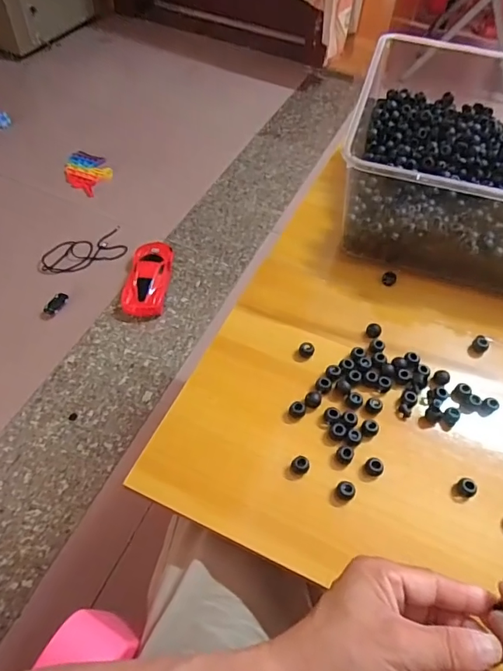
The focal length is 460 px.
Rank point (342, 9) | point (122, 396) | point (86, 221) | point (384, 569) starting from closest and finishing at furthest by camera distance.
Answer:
point (384, 569) → point (122, 396) → point (86, 221) → point (342, 9)

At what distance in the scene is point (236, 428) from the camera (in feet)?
1.372

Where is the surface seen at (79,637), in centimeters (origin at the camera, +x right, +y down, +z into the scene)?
(-12.5, 21.9, 33.4)

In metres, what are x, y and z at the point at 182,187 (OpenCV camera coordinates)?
(-0.228, -0.490, 1.518)

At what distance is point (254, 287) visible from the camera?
527 mm

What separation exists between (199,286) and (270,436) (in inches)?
32.34

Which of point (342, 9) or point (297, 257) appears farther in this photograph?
point (342, 9)

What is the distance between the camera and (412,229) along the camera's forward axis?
19.11 inches

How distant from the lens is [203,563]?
39.3 cm

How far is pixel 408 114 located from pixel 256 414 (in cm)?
45.4

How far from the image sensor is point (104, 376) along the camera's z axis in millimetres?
1017

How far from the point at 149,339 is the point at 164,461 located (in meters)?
0.730

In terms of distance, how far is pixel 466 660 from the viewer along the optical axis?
255 millimetres

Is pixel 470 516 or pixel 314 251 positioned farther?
pixel 314 251

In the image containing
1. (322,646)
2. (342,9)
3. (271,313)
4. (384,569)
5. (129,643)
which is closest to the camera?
(322,646)

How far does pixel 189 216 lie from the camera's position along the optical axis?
4.490ft

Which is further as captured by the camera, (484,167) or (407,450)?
(484,167)

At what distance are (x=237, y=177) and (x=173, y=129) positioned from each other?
38.8 centimetres

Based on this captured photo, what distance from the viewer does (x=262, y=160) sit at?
60.38 inches

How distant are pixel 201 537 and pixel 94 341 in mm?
774

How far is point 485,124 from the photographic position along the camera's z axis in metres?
0.593

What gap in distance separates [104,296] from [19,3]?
4.659ft

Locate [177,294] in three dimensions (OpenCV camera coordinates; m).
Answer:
(-0.189, -0.105, 1.176)
